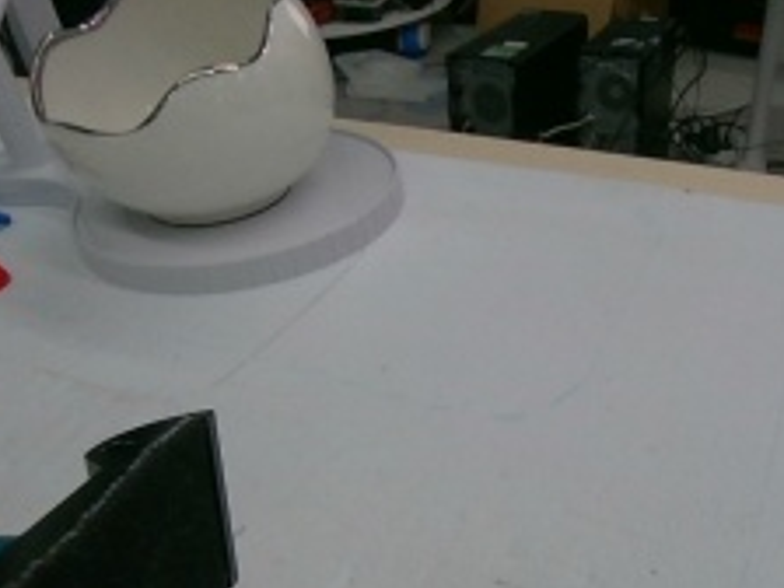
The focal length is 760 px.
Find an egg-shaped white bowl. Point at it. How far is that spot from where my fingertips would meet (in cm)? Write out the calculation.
Where the fingertips would meet: at (567, 452), depth ~ 11.2 cm
Egg-shaped white bowl: at (183, 85), depth ~ 30.3 cm
Ahead = object depth - fingertip depth = 30.3 - 11.2 = 19.1 cm
Right of the fingertips ~ -13.8 cm
Down from the fingertips ~ -13.6 cm
Distance = sqrt(ahead**2 + right**2 + down**2) = sqrt(19.1**2 + (-13.8)**2 + (-13.6)**2) = 27.2 cm
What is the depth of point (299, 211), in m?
0.370
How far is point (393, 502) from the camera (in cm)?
24.4
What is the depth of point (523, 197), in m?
0.403
